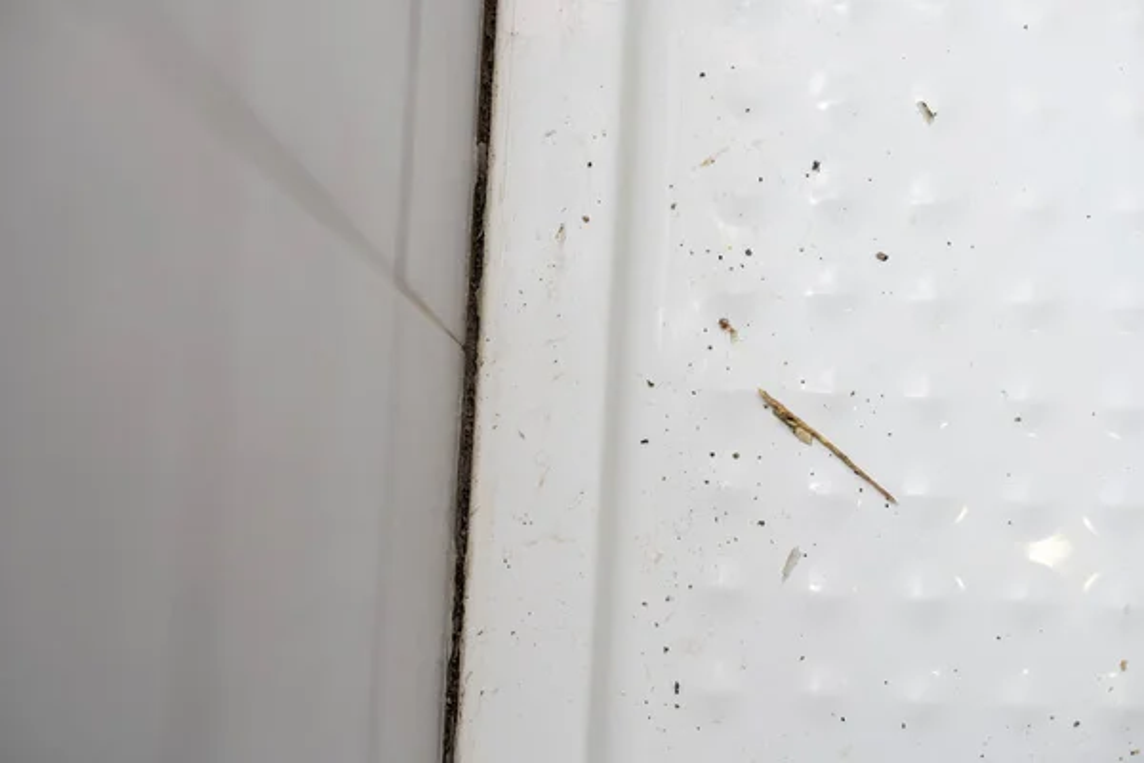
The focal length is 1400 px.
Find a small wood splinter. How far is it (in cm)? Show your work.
Pixel: (815, 435)
Endpoints: (759, 393), (897, 502)
Size in pixels = √((897 - 759)² + (502 - 393)²) = 176 px
Actual size ≈ 3.0 cm
Depth = focal length · actual size / size in pixels = 1400 · 3.0 / 176 = 23.9 cm
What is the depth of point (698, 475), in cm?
24.1
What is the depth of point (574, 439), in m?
0.24
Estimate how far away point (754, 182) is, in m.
0.24
